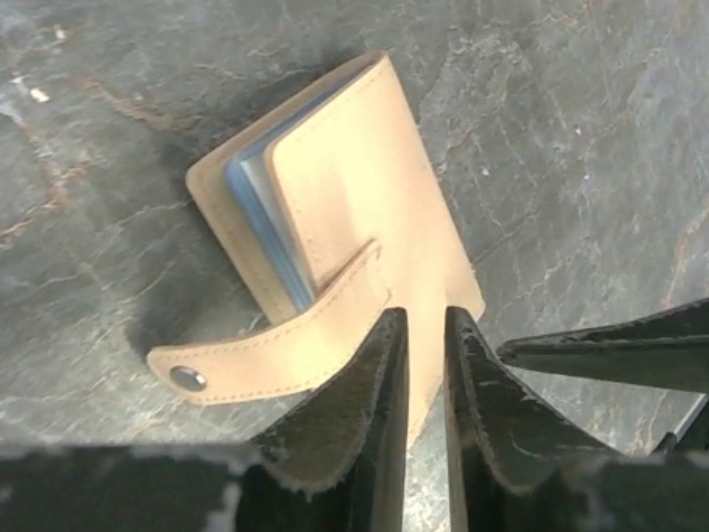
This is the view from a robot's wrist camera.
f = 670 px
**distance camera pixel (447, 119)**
253 mm

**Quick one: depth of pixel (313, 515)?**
44 mm

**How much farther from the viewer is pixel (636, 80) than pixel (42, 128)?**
174 mm

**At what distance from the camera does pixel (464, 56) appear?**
255 mm

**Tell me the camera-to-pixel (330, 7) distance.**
213 mm

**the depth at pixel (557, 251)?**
312 mm

